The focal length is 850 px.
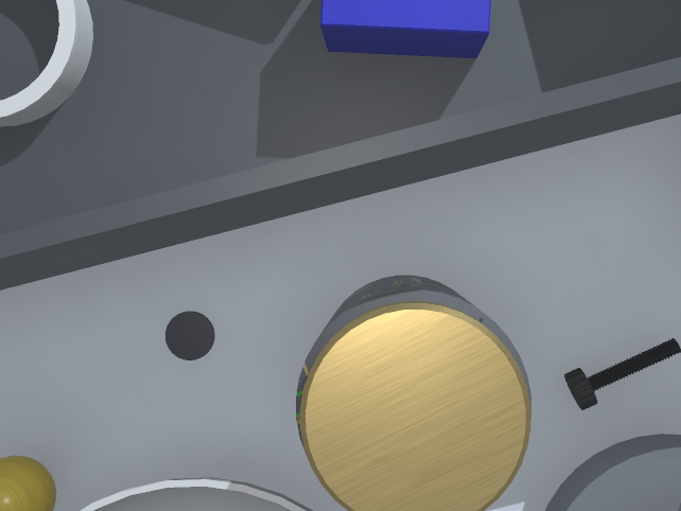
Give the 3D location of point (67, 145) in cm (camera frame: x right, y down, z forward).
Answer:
(-13.6, -5.5, 42.8)

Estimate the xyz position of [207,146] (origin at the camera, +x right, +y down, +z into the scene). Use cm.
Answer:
(-6.6, -5.4, 42.4)

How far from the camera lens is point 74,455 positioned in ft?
1.424

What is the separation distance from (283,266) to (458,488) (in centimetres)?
17.7

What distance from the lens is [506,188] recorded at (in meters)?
0.420

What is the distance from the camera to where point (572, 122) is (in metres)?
0.297

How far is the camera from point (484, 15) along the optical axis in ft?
1.194

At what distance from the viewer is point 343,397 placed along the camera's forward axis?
280 millimetres

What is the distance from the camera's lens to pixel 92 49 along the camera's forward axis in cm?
42.6

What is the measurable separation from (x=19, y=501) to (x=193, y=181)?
0.557 ft

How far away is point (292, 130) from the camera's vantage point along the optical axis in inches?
16.61

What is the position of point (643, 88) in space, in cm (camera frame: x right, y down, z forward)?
(8.9, -4.9, 24.9)

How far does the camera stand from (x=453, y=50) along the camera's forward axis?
0.401m

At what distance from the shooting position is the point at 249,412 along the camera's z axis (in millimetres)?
429

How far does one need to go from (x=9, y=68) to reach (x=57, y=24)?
3.3cm
